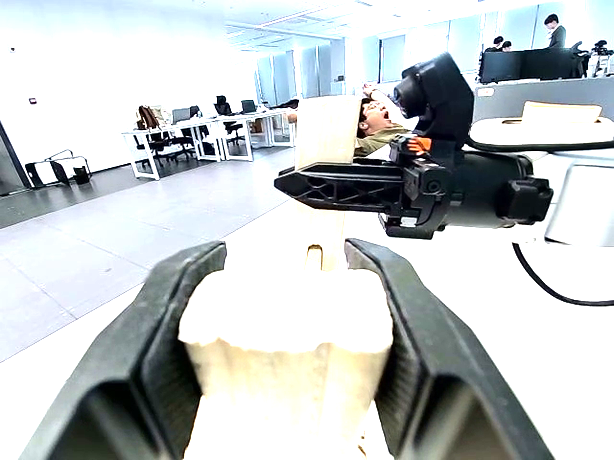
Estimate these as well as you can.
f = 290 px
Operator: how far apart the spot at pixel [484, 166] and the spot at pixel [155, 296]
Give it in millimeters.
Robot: 181 mm
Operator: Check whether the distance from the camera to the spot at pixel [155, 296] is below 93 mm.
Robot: yep
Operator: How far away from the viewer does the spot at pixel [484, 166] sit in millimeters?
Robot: 168 mm
